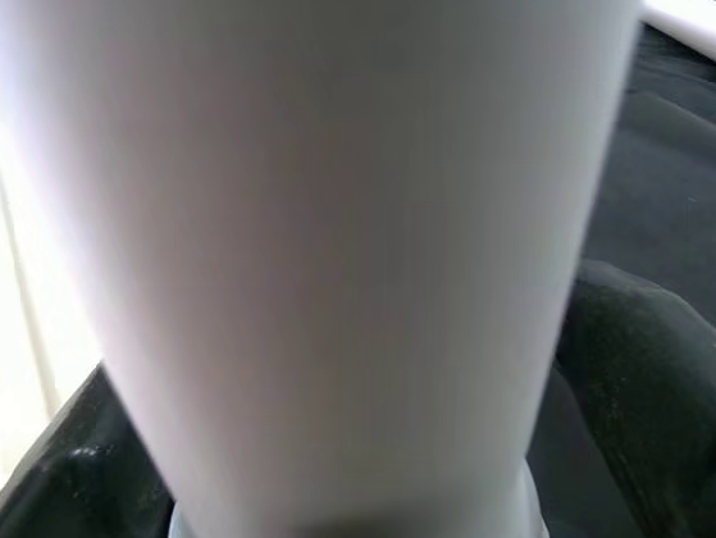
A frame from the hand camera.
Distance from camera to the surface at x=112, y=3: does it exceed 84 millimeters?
No
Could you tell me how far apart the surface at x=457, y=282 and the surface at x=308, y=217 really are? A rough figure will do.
My estimate is 16 millimeters.
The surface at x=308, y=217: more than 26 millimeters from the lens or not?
Yes
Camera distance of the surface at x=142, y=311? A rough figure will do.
Depth: 53 millimeters.
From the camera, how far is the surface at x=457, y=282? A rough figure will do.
The surface at x=457, y=282 sits about 49 millimeters away.
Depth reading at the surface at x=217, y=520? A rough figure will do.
Estimated at 64 millimeters.
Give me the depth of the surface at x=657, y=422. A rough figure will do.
Looks like 62 millimeters.
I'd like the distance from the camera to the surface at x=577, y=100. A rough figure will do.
About 50 millimeters.
